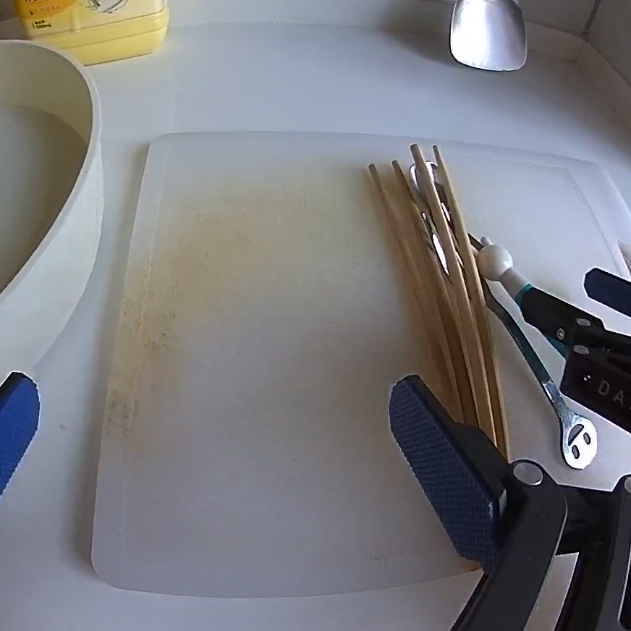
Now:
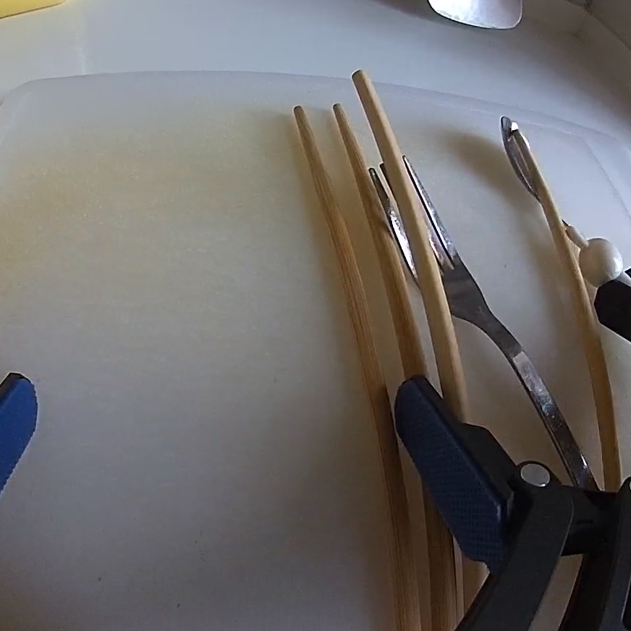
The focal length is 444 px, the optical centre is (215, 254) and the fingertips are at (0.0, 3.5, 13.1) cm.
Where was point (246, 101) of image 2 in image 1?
[332, 158]
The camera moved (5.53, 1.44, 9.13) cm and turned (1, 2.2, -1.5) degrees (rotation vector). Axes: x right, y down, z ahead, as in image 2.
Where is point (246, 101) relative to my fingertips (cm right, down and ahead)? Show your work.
Match in image 1: (332, 158)
Lens distortion: too large to triangulate
Estimated depth ≈ 19.4 cm
Right of the camera ≈ 1.4 cm
Down from the camera ≈ -7.0 cm
Offset = (right, down, depth) − fingertips = (1.4, -7.0, 19.4) − (0.0, 3.5, 13.1) = (1.4, -10.5, 6.3) cm
Would the fingertips close on that exact spot? no
